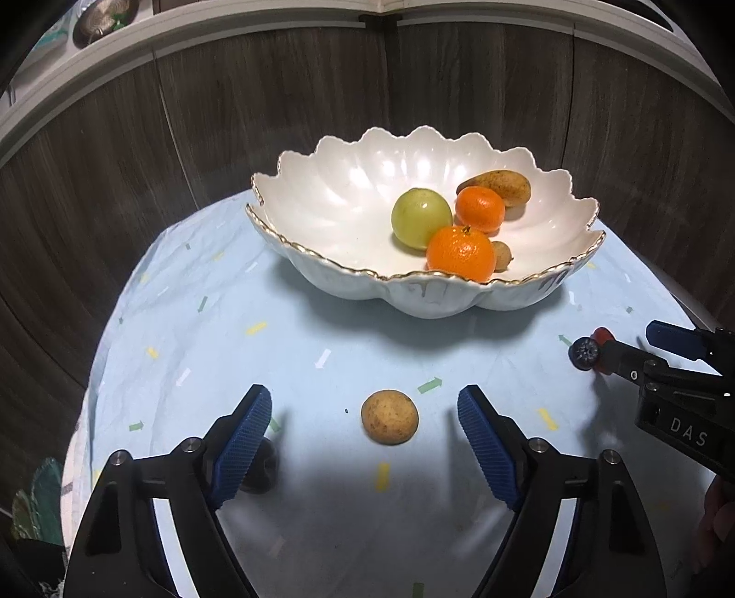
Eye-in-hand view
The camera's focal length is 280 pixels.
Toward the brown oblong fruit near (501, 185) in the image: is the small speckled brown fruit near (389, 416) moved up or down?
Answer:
Up
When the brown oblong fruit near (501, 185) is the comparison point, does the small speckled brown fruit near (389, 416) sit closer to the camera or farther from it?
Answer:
Closer
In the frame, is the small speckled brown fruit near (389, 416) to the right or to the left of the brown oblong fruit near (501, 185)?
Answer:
Left
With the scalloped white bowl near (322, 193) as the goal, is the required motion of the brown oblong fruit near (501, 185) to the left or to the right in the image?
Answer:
Left
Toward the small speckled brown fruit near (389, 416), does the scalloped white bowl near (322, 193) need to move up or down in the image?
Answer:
Down
